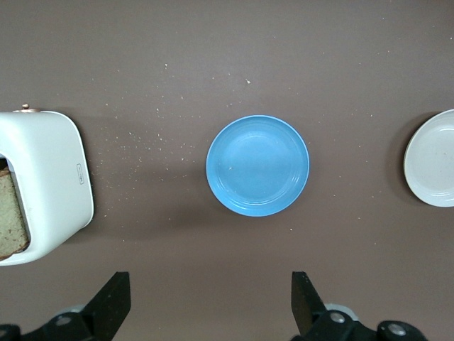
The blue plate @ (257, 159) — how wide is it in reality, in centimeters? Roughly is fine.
The blue plate @ (257, 159): about 20 centimeters.
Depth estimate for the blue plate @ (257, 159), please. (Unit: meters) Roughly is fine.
About 0.54 meters from the camera.
